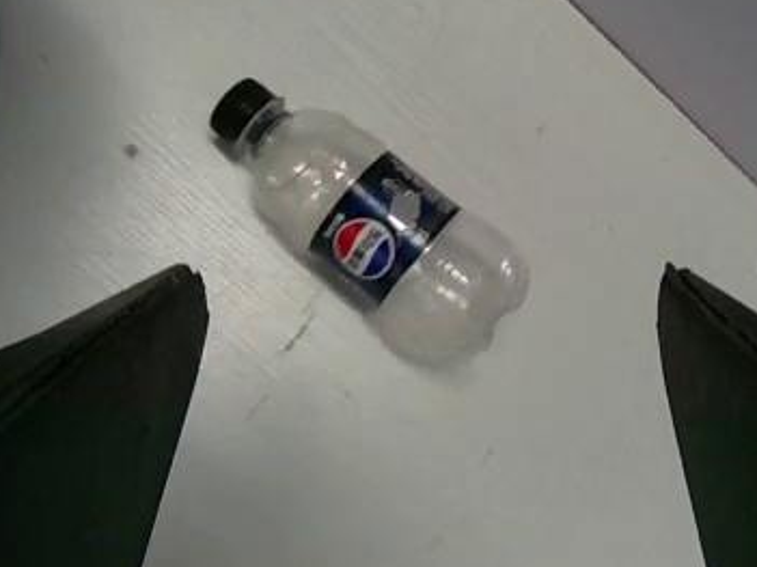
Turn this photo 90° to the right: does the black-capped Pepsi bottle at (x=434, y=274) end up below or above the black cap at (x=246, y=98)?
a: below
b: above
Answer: a
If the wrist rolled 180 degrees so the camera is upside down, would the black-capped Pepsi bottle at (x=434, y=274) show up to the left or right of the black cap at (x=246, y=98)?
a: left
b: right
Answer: a
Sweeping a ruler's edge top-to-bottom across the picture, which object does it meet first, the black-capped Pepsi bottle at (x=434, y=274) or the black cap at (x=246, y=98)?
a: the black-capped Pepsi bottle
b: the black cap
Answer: b
